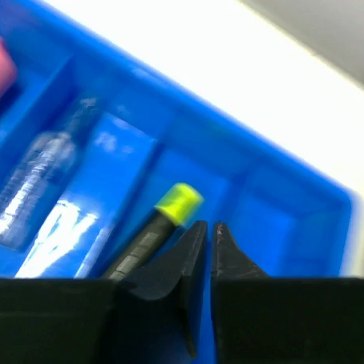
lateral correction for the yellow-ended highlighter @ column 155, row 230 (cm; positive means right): -5.0
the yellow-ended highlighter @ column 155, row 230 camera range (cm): 26.5
